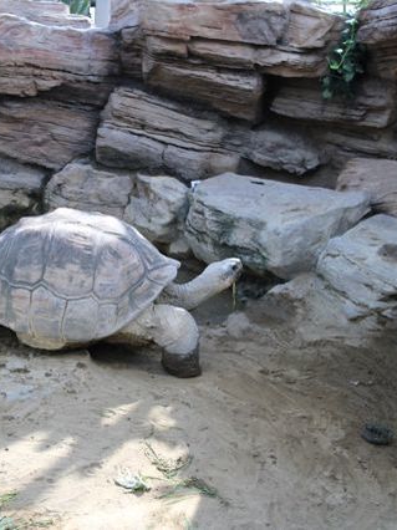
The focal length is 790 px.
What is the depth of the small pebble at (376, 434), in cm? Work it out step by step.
Endpoints: (360, 434), (392, 434)
True span ≈ 17.1 cm
Span in the image = 392 − 360 = 32 px
Depth = focal length × true span / span in the image = 790 × 17.1 / 32 = 422.2 cm
